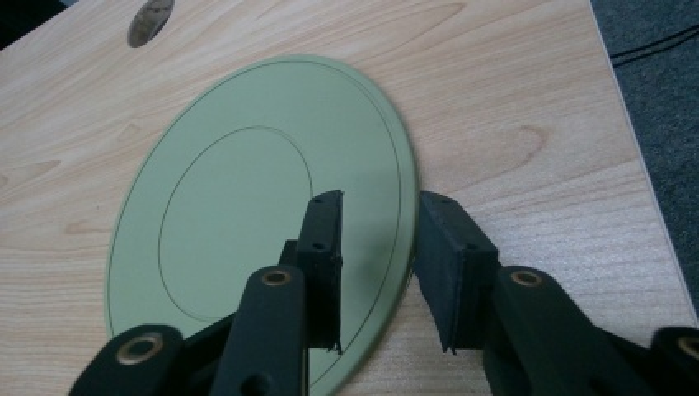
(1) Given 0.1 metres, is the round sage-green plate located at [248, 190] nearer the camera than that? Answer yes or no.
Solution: no
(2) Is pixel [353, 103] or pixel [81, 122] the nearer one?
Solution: Pixel [353, 103] is closest.
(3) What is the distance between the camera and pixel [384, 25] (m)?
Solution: Close to 0.155 metres.
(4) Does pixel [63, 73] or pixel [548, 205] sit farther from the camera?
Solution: The more distant is pixel [63, 73].
